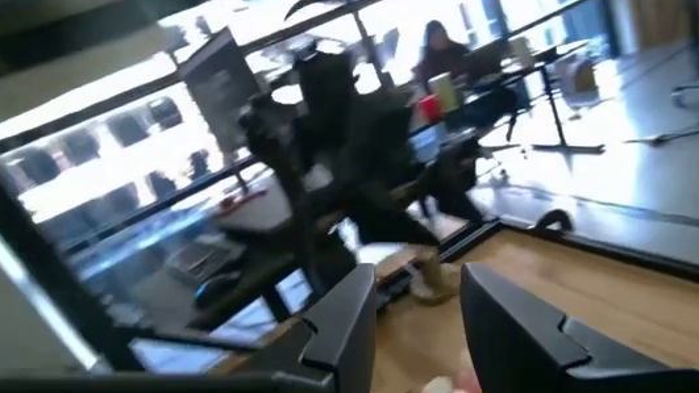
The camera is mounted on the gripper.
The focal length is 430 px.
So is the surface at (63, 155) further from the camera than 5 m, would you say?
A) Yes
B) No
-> B
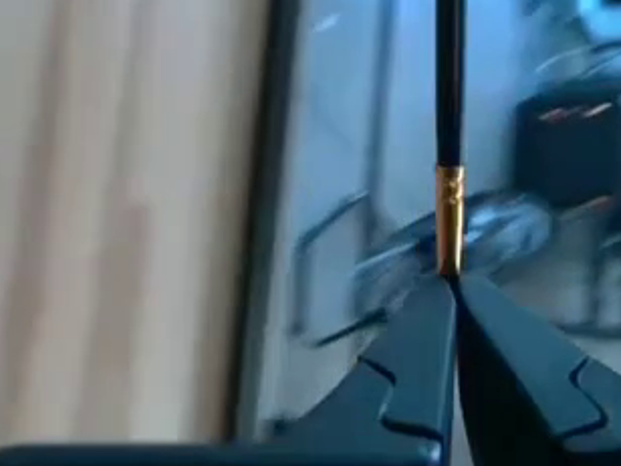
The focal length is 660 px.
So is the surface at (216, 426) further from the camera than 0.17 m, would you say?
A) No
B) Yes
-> B
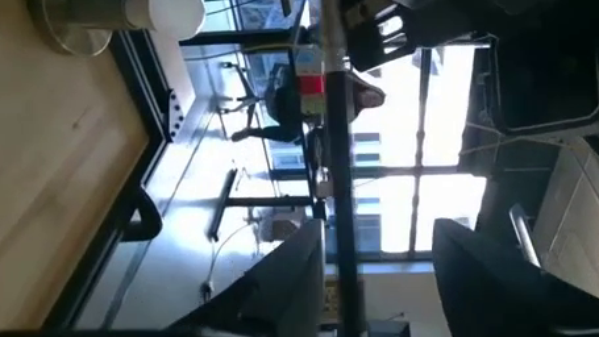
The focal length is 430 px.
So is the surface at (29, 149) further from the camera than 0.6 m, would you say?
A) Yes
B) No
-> B
